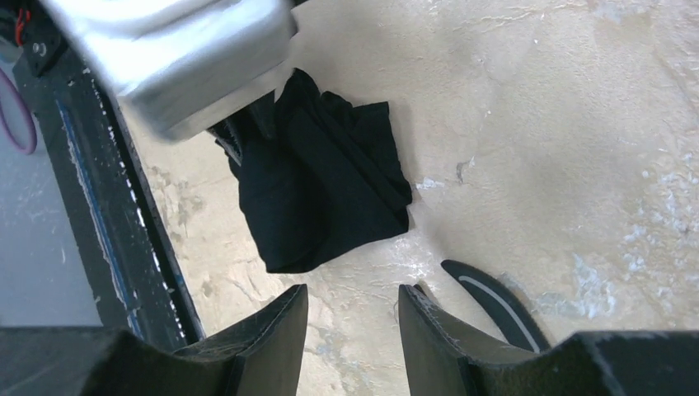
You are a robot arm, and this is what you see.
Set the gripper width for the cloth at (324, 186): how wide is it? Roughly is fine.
The true width of the cloth at (324, 186) is 10 cm.

